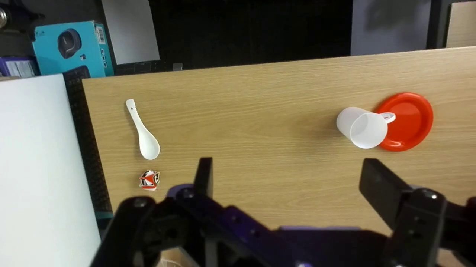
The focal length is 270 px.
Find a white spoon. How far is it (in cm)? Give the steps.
Pixel: (147, 139)
Opposite edges: (126, 100), (155, 158)
Apparent size = sqrt((155 - 126)^2 + (158 - 100)^2) = 65 px
True size ≈ 14.4 cm
Depth = focal length * true size / apparent size = 270 * 14.4 / 65 = 59.8 cm
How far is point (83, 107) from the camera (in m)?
0.63
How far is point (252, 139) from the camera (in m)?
0.63
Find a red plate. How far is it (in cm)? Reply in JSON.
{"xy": [412, 124], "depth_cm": 61.7}
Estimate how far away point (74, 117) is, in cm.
64.4
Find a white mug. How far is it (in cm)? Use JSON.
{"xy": [366, 129], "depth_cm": 61.5}
